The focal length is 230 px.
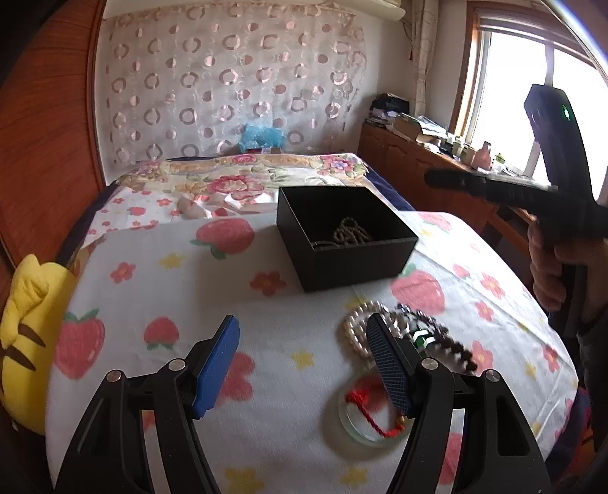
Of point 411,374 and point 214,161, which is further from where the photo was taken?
point 214,161

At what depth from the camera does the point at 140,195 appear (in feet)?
2.613

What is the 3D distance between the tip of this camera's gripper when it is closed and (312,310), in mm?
88

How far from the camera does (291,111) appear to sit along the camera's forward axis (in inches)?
69.01

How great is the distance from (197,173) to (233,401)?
3.967ft

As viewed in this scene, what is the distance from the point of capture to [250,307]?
210 mm

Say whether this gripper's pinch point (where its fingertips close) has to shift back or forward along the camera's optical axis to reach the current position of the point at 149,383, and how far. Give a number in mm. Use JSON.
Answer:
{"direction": "back", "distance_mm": 67}

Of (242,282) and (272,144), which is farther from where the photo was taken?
(272,144)

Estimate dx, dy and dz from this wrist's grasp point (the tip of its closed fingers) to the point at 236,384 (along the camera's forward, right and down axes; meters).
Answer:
(0.022, -0.050, 0.061)

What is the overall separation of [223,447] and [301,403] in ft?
0.223

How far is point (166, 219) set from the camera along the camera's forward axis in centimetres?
73.6

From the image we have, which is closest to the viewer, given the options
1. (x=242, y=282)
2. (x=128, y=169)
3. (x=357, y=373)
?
(x=357, y=373)

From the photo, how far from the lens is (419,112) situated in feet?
5.343

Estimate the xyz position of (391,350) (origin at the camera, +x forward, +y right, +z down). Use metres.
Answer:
(0.084, 0.035, 0.037)

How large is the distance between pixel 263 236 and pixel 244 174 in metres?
0.945

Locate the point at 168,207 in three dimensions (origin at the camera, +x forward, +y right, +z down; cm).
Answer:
(79.8, -53.6, -20.0)

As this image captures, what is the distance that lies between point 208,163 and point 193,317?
1.217 m

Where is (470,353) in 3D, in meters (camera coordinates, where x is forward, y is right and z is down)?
(0.176, 0.167, 0.095)

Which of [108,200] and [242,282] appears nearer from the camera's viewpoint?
[242,282]

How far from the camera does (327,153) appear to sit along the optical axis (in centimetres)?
207.8

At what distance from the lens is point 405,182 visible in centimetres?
165.0

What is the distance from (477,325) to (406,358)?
22.5 centimetres

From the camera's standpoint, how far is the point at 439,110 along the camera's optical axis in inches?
59.35

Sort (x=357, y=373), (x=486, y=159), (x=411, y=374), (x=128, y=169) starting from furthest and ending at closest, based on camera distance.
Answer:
(x=128, y=169), (x=486, y=159), (x=357, y=373), (x=411, y=374)

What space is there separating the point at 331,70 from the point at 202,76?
1.085 metres

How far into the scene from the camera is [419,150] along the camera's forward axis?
144.0 cm

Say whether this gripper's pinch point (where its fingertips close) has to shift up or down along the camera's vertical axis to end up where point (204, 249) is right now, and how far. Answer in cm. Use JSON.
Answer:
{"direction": "up", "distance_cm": 4.5}
